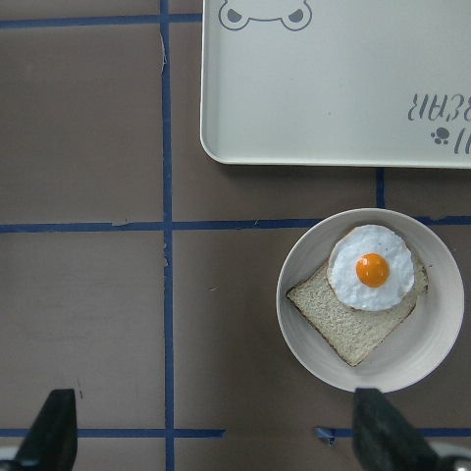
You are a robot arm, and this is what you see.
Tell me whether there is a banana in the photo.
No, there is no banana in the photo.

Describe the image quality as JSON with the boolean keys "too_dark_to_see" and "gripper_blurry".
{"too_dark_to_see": false, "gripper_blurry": true}

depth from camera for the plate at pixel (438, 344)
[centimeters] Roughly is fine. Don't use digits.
Forty-nine centimetres

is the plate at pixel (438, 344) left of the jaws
No

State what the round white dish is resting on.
The round white dish is resting on a brownish-grey surface marked with blue lines.

